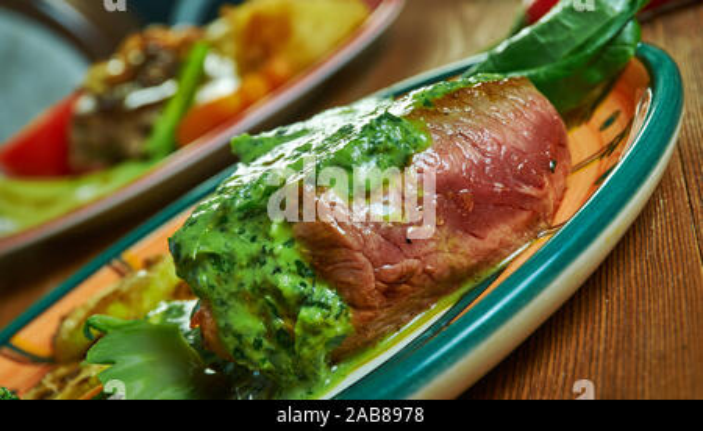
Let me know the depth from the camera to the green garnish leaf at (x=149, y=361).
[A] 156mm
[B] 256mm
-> [B] 256mm
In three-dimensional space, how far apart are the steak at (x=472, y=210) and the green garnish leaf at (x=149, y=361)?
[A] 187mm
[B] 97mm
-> [B] 97mm
